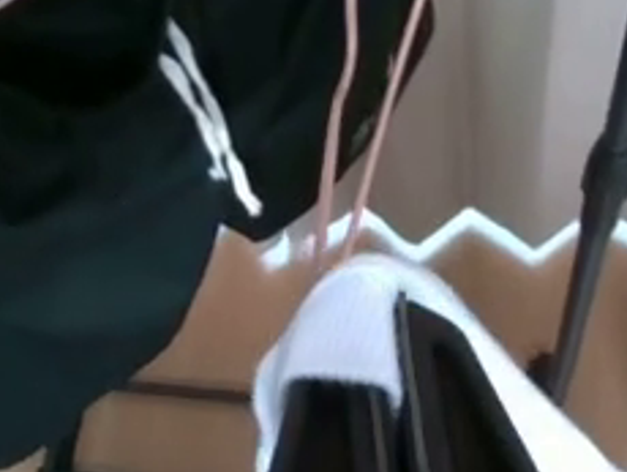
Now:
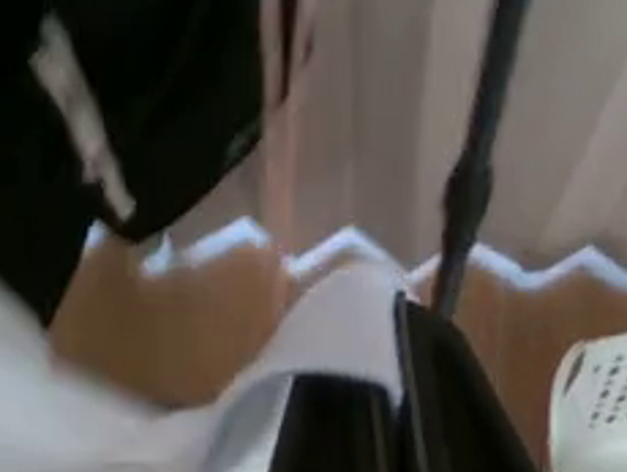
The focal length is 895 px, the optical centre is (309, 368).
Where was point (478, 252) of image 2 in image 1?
[620, 226]
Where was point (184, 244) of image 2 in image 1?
[302, 238]
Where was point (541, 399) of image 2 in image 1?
out of view
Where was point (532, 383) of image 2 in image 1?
out of view
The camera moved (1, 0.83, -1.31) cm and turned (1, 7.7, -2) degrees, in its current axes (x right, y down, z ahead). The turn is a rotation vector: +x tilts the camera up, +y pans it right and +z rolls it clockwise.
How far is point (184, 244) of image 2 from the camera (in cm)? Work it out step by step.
Same point in image 1: (302, 238)
Lens distortion: small
Without the rotation = (302, 238) rotated by (-1, -7.7, 2) degrees = (185, 250)
Shift in y = 250 - 244 = 6 px, too small to triangulate
Estimated depth: about 150.0 cm
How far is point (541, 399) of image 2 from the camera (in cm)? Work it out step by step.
Same point in image 1: out of view, so can't triangulate
Estimated depth: about 144.0 cm
